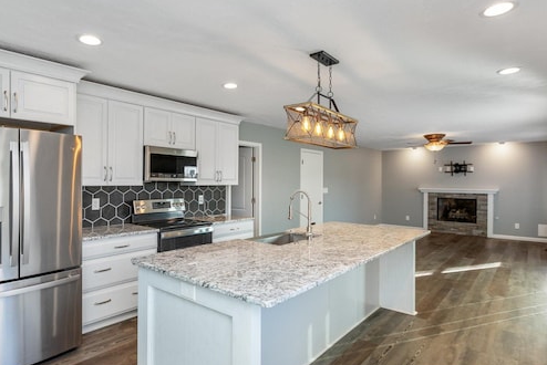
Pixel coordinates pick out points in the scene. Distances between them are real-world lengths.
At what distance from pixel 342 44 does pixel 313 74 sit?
631mm

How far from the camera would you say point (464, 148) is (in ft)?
29.1

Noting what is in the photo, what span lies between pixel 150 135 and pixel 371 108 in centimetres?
271

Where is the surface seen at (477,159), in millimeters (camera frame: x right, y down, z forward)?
(4824, -532, 8689)

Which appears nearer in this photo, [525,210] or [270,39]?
[270,39]

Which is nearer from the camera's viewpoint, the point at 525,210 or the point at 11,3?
the point at 11,3

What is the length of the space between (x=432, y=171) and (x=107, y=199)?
816cm

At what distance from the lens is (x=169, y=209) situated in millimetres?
4153

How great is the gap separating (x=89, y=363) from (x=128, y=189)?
1.88 m

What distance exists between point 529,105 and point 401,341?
10.8ft

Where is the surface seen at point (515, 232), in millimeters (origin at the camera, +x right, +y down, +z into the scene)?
(5453, 1152, 8321)

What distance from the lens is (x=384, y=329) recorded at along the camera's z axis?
318 centimetres

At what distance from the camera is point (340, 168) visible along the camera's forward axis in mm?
8006

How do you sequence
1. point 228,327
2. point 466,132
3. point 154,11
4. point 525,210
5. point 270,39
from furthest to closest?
point 525,210 > point 466,132 > point 270,39 > point 154,11 > point 228,327

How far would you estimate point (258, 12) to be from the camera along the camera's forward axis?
6.35 feet

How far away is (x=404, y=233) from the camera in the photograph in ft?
10.6

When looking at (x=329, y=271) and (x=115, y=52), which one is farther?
(x=115, y=52)

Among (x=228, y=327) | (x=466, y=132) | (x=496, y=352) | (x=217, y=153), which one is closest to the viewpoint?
(x=228, y=327)

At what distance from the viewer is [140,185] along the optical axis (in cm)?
367

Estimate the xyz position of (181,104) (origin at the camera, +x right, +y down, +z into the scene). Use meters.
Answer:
(-1.07, -0.89, 3.92)

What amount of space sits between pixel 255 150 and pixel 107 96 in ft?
8.63

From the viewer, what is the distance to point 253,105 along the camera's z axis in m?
4.20

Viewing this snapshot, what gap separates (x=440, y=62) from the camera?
2.82 meters
